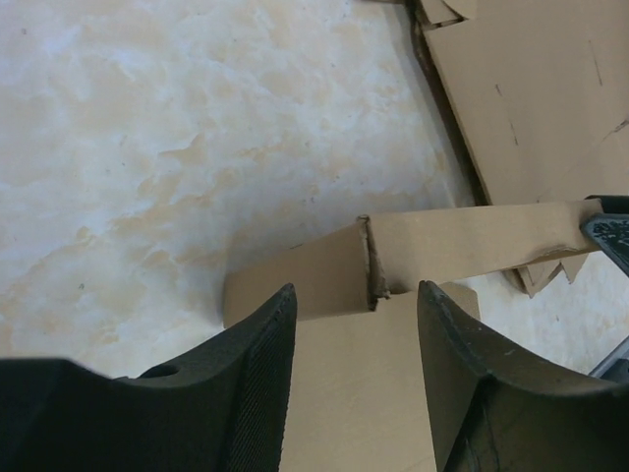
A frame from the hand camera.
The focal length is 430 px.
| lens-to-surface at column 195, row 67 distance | 10.2 inches |
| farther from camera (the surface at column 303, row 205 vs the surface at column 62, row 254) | the surface at column 303, row 205 |
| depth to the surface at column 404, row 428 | 12.4 inches |
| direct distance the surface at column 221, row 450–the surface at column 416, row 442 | 12.0 inches |
